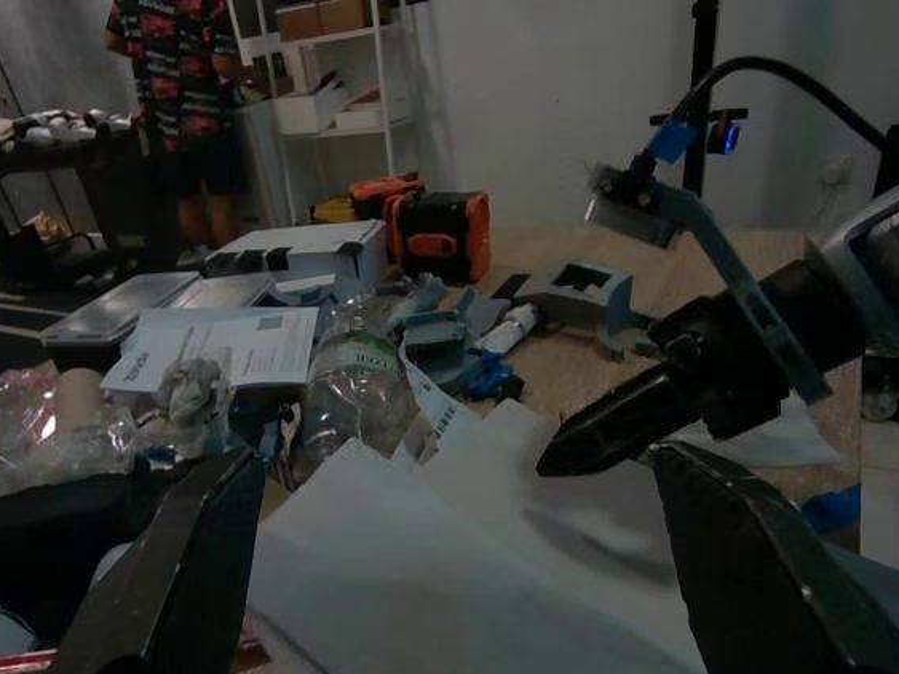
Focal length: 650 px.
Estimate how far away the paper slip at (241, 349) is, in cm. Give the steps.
Real span ≈ 13.5 cm
Opposite edges: (123, 351), (309, 348)
Span in the image = √((309 - 123)² + (351 - 348)²) = 186 px
Depth = focal length × real span / span in the image = 650 × 13.5 / 186 = 47.2 cm
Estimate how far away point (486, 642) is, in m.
0.216
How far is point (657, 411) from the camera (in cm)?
27.1
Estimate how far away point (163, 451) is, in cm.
37.3
